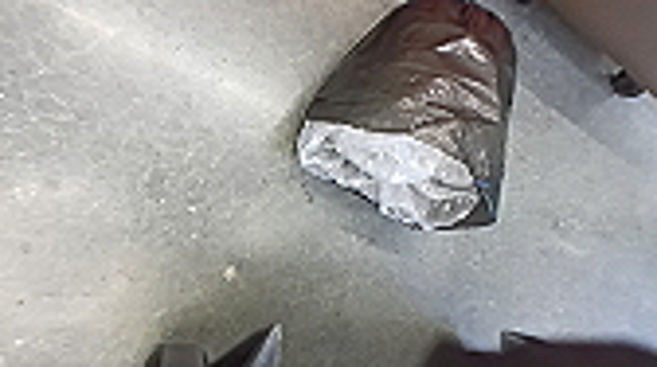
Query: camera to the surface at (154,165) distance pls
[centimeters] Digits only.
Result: 51.3
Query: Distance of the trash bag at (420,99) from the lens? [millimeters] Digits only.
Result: 439
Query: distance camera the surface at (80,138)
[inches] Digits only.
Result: 18.7
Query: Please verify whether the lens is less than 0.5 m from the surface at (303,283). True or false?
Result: False.
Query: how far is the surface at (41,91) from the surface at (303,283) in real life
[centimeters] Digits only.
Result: 46.0
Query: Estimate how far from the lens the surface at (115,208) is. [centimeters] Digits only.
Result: 49.2
